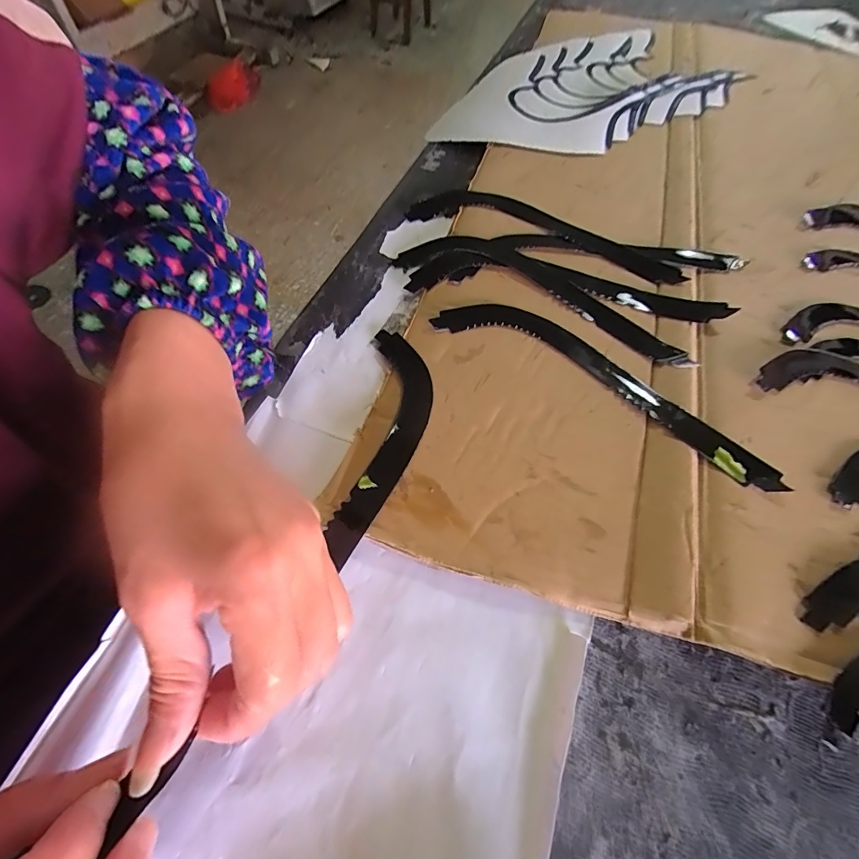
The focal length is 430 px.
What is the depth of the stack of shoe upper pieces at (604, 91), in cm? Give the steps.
Opposite edges: (435, 122), (745, 78)
True size ≈ 31.8 cm
Size in pixels = sqrt((745 - 435)^2 + (122 - 78)^2) = 313 px
Depth = focal length * true size / size in pixels = 430 * 31.8 / 313 = 43.7 cm
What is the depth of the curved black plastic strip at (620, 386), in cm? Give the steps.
Opposite edges: (442, 311), (791, 488)
True size ≈ 24.4 cm
Size in pixels = sqrt((791 - 442)^2 + (488 - 311)^2) = 391 px
Depth = focal length * true size / size in pixels = 430 * 24.4 / 391 = 26.8 cm
